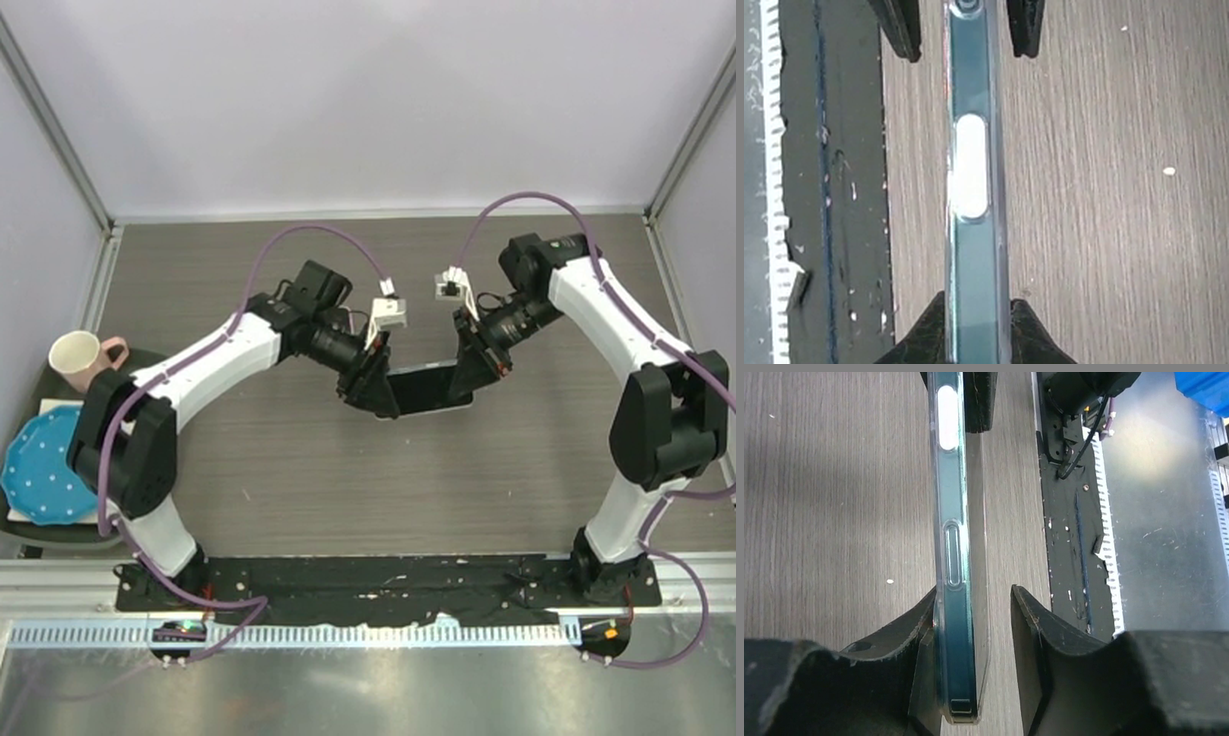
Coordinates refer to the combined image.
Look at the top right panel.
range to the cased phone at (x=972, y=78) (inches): 4.3
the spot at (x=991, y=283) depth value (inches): 3.9
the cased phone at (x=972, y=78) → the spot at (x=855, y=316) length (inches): 13.0
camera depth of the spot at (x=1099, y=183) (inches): 12.4
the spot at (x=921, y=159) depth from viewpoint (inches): 15.2
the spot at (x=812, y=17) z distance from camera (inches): 17.9
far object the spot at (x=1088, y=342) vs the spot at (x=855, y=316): spot at (x=855, y=316)
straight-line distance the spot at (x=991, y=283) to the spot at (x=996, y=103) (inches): 1.3
